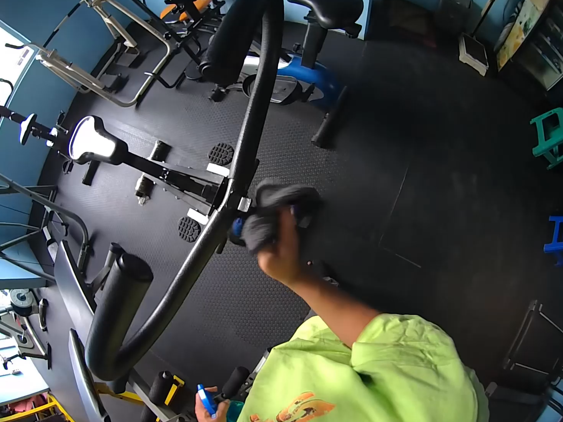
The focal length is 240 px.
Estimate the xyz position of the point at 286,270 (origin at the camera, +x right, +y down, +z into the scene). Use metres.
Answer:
(0.008, 0.088, 0.342)

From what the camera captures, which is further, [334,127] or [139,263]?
[334,127]

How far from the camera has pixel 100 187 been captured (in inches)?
59.27

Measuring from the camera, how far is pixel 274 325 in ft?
4.039

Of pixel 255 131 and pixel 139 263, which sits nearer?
pixel 139 263

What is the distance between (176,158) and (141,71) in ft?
3.473

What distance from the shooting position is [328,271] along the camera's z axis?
1261 mm

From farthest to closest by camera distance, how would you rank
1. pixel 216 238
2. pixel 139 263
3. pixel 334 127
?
pixel 334 127 > pixel 216 238 > pixel 139 263

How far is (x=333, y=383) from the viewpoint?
220mm

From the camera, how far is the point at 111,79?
155.0cm

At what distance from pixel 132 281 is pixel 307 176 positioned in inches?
47.59

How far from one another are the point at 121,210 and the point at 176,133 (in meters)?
0.694

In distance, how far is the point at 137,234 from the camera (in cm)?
142.4

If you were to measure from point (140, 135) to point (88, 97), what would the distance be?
47.86 inches

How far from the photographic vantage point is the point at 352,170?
4.245ft

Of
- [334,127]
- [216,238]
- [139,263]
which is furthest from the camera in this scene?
[334,127]

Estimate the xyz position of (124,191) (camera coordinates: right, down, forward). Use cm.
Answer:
(-115.7, -14.5, 147.7)

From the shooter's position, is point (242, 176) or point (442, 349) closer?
point (442, 349)

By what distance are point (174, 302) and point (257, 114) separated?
13.53 inches

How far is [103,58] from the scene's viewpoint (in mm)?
1623

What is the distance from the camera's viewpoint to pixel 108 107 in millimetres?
1585

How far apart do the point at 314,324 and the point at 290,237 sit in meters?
0.272

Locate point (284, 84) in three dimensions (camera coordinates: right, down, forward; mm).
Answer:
(21, -592, 1002)
